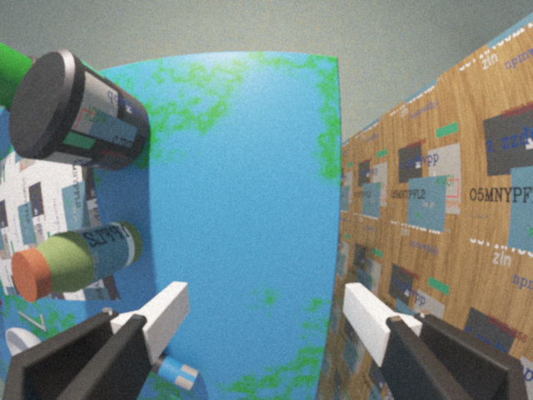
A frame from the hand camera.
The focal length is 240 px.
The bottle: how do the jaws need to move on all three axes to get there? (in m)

left 0.118 m, up 0.020 m, back 0.014 m

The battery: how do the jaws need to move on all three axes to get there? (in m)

left 0.089 m, down 0.113 m, forward 0.051 m

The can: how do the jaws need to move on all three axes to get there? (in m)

left 0.110 m, up 0.106 m, back 0.022 m

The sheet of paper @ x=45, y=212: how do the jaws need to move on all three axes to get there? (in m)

left 0.266 m, up 0.039 m, forward 0.074 m

